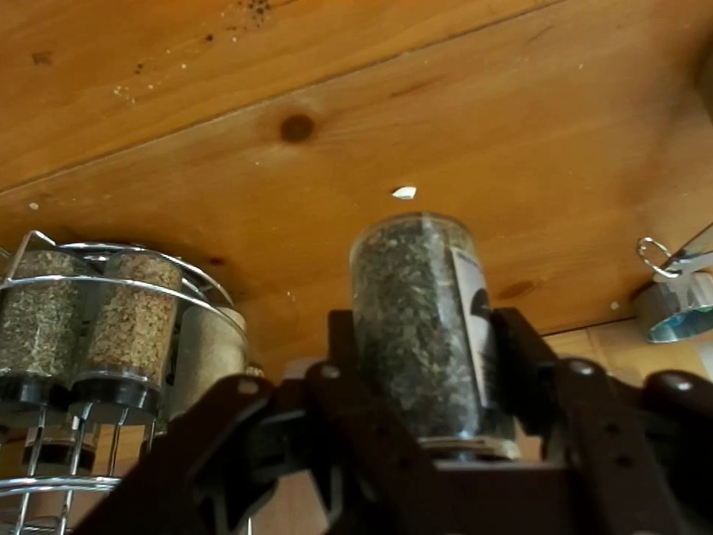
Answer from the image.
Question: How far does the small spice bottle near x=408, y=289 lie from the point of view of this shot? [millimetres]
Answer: Somewhere near 153 millimetres.

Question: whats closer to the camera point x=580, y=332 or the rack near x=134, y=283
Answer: The rack near x=134, y=283 is closer to the camera.

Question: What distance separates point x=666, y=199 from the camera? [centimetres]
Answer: It's 33.9 centimetres away.

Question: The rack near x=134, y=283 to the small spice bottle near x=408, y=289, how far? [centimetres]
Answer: roughly 18.2 centimetres

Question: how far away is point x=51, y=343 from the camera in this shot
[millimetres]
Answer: It's 270 millimetres away.

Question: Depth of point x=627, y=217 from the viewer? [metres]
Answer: 0.351 metres from the camera.

